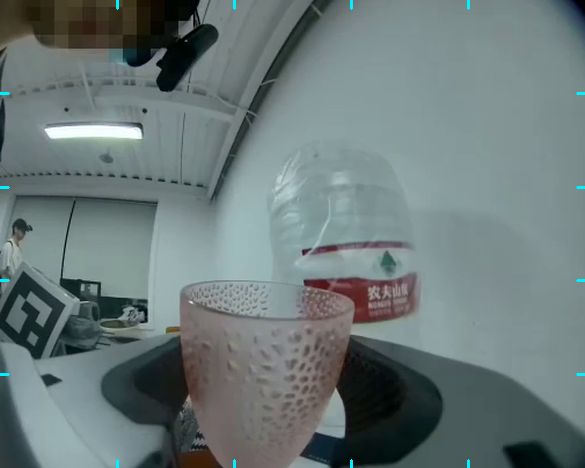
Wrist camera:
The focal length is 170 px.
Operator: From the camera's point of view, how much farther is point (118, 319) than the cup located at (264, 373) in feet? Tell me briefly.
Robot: Something like 5.4 feet.
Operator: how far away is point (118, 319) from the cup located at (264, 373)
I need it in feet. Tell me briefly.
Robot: About 10.8 feet.
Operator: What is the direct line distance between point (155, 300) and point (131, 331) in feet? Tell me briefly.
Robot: I get 2.1 feet.
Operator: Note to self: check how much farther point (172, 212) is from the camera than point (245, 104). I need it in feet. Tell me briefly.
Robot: By about 4.2 feet.
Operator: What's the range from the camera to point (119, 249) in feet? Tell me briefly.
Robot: 6.6 feet, roughly.
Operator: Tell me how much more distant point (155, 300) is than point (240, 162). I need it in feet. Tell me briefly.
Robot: 1.6 feet farther.
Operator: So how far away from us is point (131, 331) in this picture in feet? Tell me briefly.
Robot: Around 5.6 feet.
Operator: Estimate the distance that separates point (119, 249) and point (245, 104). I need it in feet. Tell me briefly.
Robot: About 9.2 feet.
